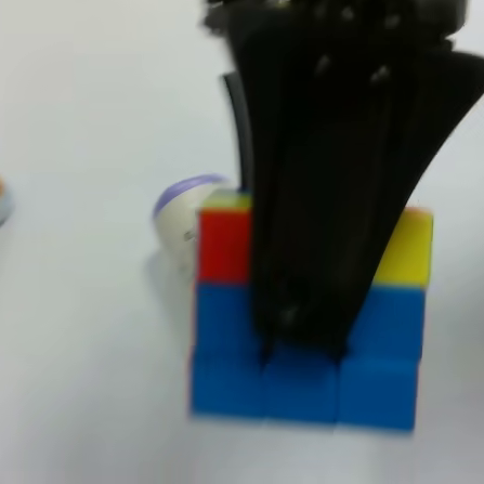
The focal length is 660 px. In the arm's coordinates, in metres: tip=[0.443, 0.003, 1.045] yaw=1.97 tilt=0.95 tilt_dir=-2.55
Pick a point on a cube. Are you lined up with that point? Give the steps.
Cube: at (377, 394)
Spot straight below the gripper: (290, 436)
Offset right in the picture ≈ 0.023 m
Offset up in the picture ≈ 0.008 m
Picture right, in the arm's axes = (cos(yaw), sin(yaw)) = (cos(1.97), sin(1.97)) = (-0.389, 0.921)
Picture up, in the arm's axes = (-sin(yaw), cos(yaw)) = (-0.921, -0.389)
Move = offset right × picture right + offset up × picture up = 0.023 × (-0.389, 0.921) + 0.008 × (-0.921, -0.389) = (-0.016, 0.018) m
Target = tip + move = (0.443, 0.003) + (-0.016, 0.018) = (0.427, 0.021) m
Distance to move = √((-0.016)² + 0.018²) = 0.024 m
Lined up (within 0.02 m)? 0.024 ≥ 0.02, so no
